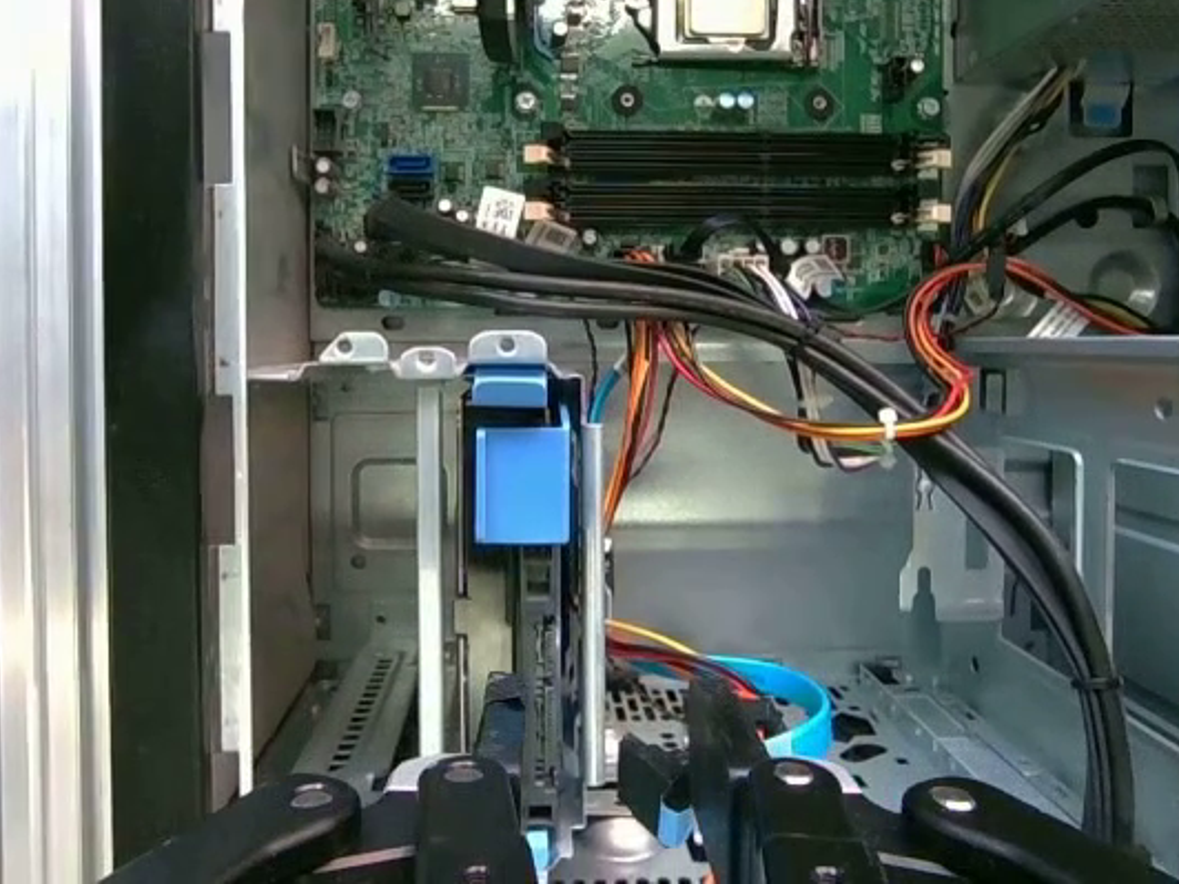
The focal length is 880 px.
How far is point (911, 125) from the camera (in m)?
0.34
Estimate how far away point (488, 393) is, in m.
0.19
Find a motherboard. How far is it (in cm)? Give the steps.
Location: (608, 36)
Opposite edges: (313, 64), (942, 64)
Apparent size = 942 - 313 = 629 px
Physical size ≈ 24.5 cm
Depth = focal length * physical size / apparent size = 880 * 24.5 / 629 = 34.3 cm
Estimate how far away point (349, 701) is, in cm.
29.5
